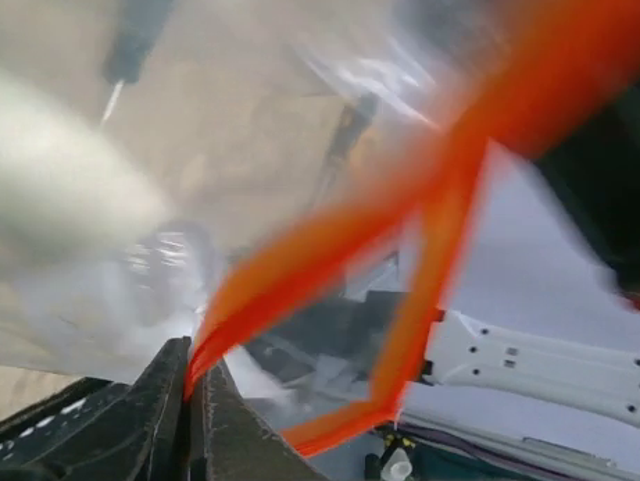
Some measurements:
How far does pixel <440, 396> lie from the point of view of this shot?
92.3 cm
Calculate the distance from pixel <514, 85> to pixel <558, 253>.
69.4 cm
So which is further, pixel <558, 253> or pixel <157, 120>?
pixel <558, 253>
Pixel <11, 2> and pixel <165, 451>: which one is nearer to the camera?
pixel <165, 451>
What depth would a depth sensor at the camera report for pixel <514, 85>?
14.9 cm
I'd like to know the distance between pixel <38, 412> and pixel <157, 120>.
21.0 cm
